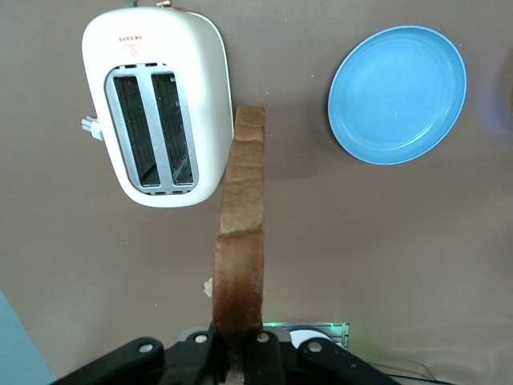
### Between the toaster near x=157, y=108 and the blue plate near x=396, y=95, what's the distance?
35.1 centimetres

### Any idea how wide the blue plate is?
20.0 centimetres

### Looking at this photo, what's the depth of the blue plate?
47.1 centimetres

